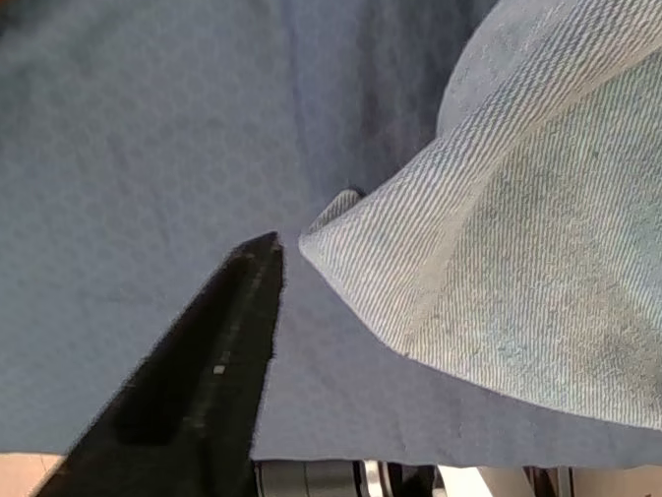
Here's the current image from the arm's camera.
Input: is the surface at (x=360, y=403) nearer to camera compared to the surface at (x=444, y=49)
A) Yes
B) No
Output: B
Input: Check which of the surface at (x=531, y=280) and the surface at (x=7, y=5) is farther from the camera.
A) the surface at (x=531, y=280)
B) the surface at (x=7, y=5)
Output: B
Input: which is nearer, the surface at (x=24, y=305) or the surface at (x=266, y=25)
A) the surface at (x=266, y=25)
B) the surface at (x=24, y=305)
Output: A
Input: How far does the surface at (x=49, y=50) lie from the point of view of this shot?
A) 7 cm
B) 24 cm
C) 13 cm
Output: B
Input: How far from the surface at (x=24, y=305) is the surface at (x=49, y=50)?
A) 22 cm
B) 45 cm
C) 10 cm
D) 5 cm
Output: C
